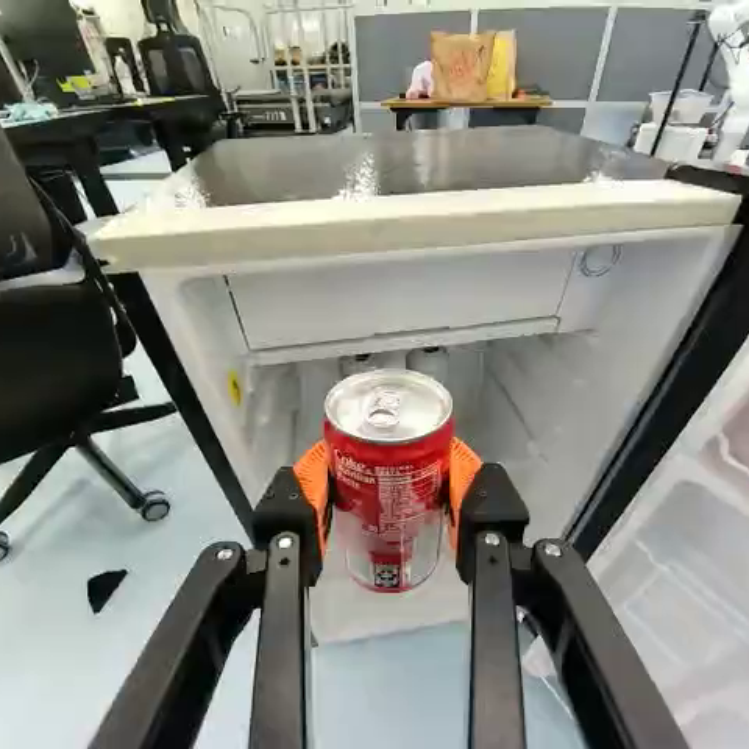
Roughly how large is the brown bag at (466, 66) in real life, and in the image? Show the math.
Real span ≈ 31.8 cm
Edge pixels: (433, 66), (489, 66)
Span in the image = 489 - 433 = 56 px
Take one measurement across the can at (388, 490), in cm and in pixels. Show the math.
Real span ≈ 11.5 cm
Edge pixels: (388, 370), (388, 592)
Span in the image = 592 - 370 = 222 px
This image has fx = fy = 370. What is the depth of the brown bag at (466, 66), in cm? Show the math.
Depth = focal length · real span / span in the image = 370 · 31.8 / 56 = 210.1 cm
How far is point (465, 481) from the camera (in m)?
0.157
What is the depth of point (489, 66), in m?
2.083
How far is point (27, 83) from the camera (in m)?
1.535
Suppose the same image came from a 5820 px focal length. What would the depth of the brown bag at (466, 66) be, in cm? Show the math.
Depth = focal length · real span / span in the image = 5820 · 31.8 / 56 = 3304.9 cm
